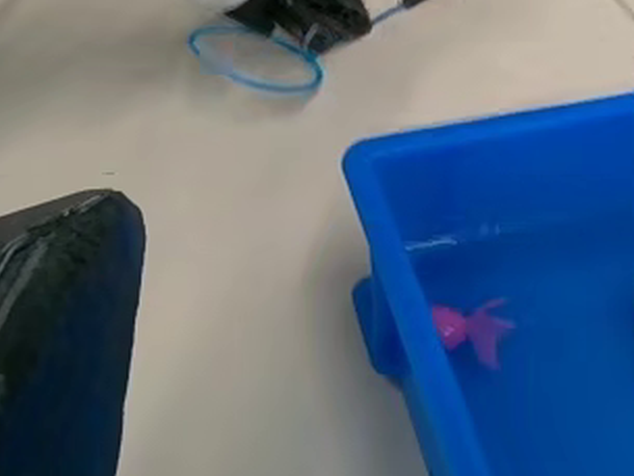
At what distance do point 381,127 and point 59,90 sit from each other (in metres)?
0.181

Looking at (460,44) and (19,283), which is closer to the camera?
(19,283)

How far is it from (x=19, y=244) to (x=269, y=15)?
1.202 ft

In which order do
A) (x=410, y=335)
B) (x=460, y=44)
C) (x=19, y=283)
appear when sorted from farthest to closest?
(x=460, y=44)
(x=410, y=335)
(x=19, y=283)

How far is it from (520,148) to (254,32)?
0.770ft

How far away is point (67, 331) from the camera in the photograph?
73mm

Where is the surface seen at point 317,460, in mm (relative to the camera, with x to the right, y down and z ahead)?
(0, 77, 297)

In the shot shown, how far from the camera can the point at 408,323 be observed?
24.5cm

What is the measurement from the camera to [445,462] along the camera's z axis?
22.6cm

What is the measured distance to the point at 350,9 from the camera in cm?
43.1

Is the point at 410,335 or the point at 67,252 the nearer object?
the point at 67,252

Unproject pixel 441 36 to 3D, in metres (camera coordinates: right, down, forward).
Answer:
(0.073, -0.118, 0.463)

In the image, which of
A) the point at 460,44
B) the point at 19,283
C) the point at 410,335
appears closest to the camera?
the point at 19,283

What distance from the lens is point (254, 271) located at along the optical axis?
35.5cm

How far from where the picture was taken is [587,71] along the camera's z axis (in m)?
0.441

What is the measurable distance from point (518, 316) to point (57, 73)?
294 mm

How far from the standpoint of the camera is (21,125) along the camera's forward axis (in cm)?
43.3

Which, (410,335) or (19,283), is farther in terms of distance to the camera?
(410,335)

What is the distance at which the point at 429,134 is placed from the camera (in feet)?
0.922

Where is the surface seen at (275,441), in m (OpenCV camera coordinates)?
(-0.014, 0.072, 0.303)

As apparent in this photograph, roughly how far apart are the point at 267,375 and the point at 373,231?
0.085 meters

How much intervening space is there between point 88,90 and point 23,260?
1.300 ft

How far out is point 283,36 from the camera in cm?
46.5
